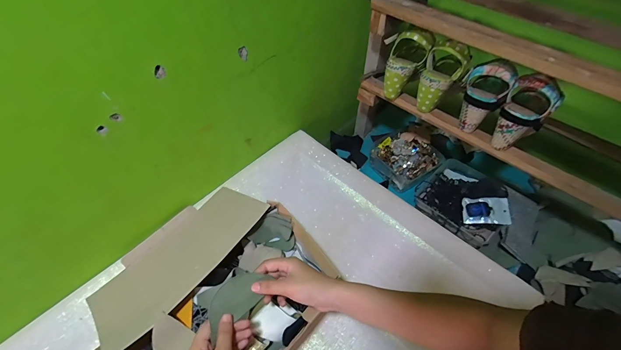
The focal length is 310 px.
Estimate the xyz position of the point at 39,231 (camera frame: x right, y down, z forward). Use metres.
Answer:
(-0.379, 0.079, 0.427)

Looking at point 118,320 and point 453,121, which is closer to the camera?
point 118,320

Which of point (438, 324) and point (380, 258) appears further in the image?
point (380, 258)

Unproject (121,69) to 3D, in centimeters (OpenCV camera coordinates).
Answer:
(-25.3, -14.1, 41.1)

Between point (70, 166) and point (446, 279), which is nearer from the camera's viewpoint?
point (70, 166)

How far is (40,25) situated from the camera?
32.9 cm

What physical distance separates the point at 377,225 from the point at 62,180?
53.2 cm

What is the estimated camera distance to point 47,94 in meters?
0.36

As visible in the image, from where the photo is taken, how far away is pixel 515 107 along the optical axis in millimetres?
548

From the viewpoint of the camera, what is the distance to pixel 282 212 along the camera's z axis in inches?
21.42

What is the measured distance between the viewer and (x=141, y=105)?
17.93 inches

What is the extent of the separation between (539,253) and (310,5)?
0.75 m

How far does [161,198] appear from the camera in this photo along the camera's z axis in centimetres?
58.6

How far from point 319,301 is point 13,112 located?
0.42 meters

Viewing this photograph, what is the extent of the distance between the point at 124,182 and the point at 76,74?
0.18 m

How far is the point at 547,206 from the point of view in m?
0.74

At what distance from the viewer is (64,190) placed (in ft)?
1.40

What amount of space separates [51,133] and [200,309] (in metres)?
0.32

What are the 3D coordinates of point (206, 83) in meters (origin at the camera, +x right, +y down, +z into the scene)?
(-0.175, -0.153, 0.514)

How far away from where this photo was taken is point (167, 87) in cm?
46.8

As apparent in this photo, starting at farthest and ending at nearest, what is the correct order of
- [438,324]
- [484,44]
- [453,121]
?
[453,121], [484,44], [438,324]

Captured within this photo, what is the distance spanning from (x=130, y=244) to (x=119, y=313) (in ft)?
0.47

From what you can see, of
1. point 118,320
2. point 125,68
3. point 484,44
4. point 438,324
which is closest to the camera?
point 438,324
